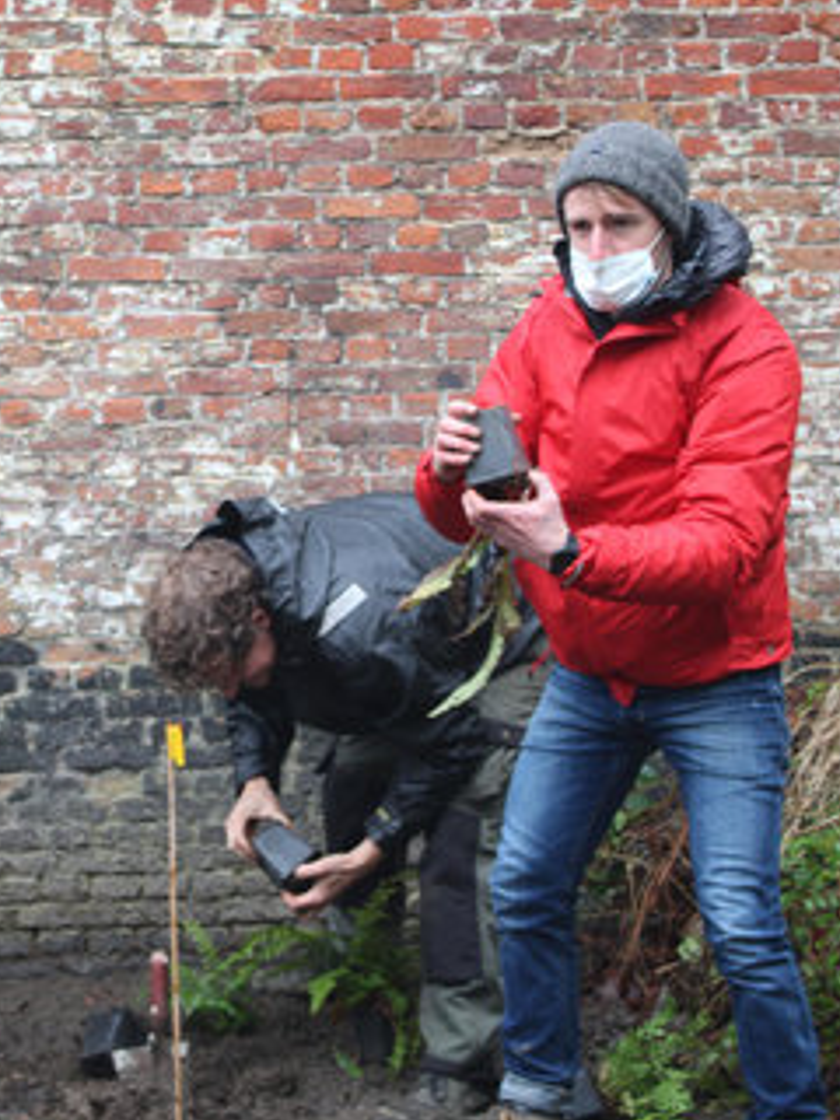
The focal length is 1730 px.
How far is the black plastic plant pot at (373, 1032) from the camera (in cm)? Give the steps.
Endpoints: (373, 1004), (373, 1067)
Actual size ≈ 17.8 cm
Size in the image = 1067 - 1004 = 63 px
Distance = focal length × actual size / size in the image = 1730 × 17.8 / 63 = 488.8 cm
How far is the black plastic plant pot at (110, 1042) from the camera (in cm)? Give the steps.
Endpoints: (114, 1006), (114, 1079)
Actual size ≈ 21.2 cm
Size in the image = 1079 - 1006 = 73 px
Distance = focal length × actual size / size in the image = 1730 × 21.2 / 73 = 502.4 cm
